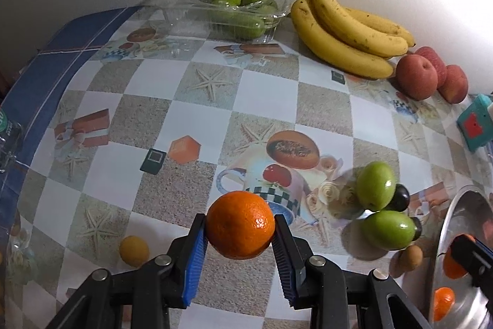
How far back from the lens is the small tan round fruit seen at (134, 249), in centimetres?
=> around 14.6 centimetres
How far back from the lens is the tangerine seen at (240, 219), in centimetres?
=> around 10.0 centimetres
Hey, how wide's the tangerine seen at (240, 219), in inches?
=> around 1.4 inches
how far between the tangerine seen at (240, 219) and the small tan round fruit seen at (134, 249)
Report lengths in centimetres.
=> around 10.3 centimetres
